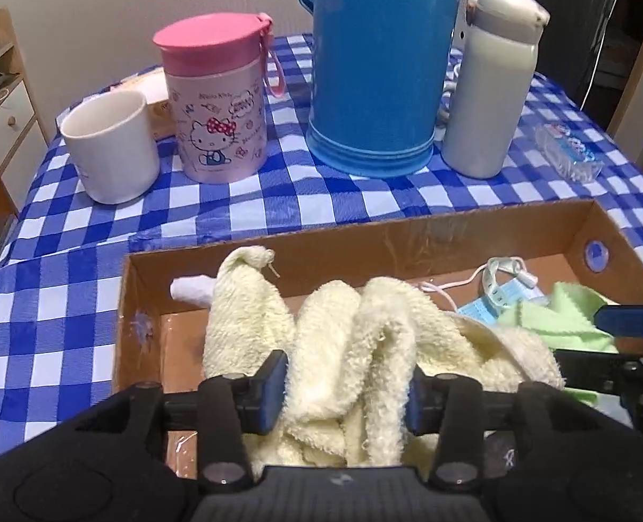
> Along the viewing direction, how far away is point (110, 146)?
11.2 in
> Quick one: point (501, 164) or point (103, 0), which is farther out from the camera?
Point (103, 0)
> Which one's further back, point (531, 250) or point (453, 111)?
Point (453, 111)
> How far back from the lens is point (515, 14)?
9.7 in
> Estimate how far point (531, 250) lies from point (110, 146) in the physical scene.
13.9 in
> How far off is point (338, 25) from whoever took this picture?
10.9 in
> I'd like to know the distance between point (501, 164) and point (338, 25).
8.3 in
